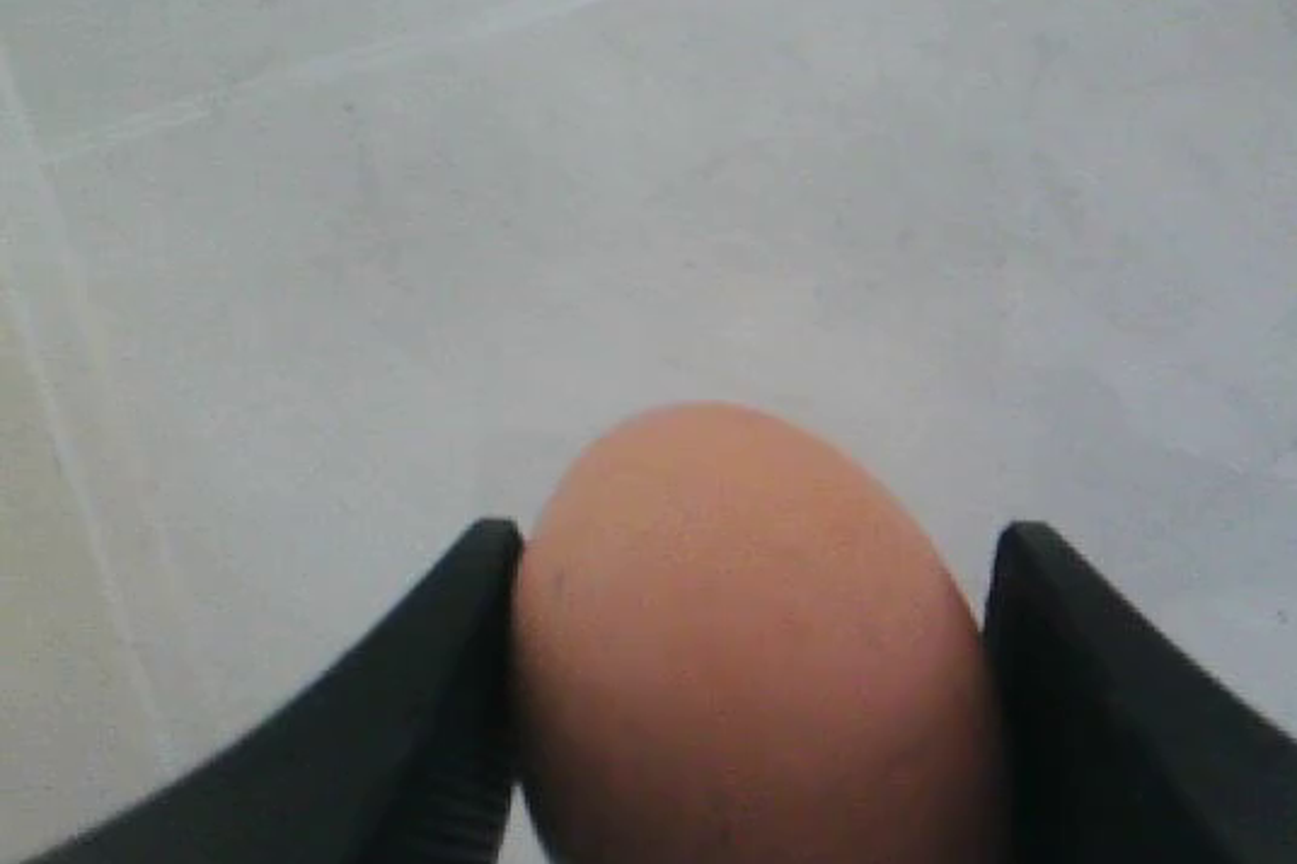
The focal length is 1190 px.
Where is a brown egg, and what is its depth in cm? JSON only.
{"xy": [761, 722], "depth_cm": 8.4}
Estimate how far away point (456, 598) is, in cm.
9.9
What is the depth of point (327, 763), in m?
0.076
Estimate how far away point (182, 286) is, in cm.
16.7
